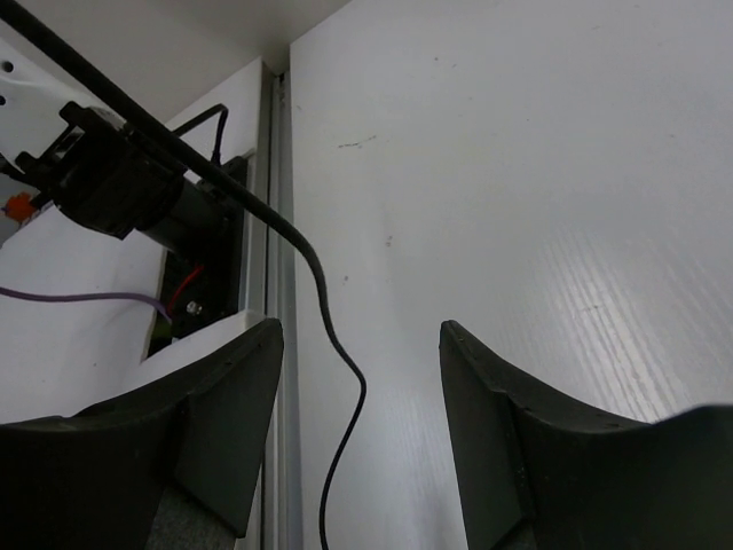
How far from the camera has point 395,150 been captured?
1.194ft

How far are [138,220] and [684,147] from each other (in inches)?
14.78

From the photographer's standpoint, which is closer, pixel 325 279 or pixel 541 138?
pixel 541 138

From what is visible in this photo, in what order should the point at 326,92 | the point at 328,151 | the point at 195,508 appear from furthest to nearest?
the point at 326,92, the point at 328,151, the point at 195,508

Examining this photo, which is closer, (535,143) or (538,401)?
(538,401)

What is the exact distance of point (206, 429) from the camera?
0.275ft

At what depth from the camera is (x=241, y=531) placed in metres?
0.10

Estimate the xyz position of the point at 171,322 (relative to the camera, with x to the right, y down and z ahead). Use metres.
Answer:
(-0.183, 0.045, 0.399)

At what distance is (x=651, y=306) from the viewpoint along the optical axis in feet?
0.69

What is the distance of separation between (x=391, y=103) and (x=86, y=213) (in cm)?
25.9

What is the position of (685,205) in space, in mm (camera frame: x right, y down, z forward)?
(157, -34, 226)

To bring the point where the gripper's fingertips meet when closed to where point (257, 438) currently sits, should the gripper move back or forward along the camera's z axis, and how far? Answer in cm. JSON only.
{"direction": "back", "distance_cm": 3.2}

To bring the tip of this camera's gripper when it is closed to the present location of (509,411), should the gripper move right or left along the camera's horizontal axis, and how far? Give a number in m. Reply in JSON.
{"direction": "right", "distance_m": 0.028}

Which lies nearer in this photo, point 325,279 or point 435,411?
point 435,411

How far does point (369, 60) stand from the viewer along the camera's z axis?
1.498ft

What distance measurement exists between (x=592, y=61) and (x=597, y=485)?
0.33 metres

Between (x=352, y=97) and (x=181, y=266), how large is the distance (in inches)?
9.16

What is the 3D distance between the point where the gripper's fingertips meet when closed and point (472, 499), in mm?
66

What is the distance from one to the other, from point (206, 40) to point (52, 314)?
0.39m

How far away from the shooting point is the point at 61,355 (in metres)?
0.49

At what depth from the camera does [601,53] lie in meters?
0.30

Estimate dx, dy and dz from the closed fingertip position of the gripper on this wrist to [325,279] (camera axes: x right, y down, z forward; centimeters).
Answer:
(-3.2, -1.4, 18.5)

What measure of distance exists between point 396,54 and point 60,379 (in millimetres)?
478

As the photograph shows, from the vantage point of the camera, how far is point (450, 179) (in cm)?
31.8

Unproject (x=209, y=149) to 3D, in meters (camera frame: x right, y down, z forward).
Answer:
(-0.198, -0.144, 0.529)

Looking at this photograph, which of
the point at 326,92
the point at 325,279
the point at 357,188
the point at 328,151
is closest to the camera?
the point at 325,279

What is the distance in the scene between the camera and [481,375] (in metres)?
0.09
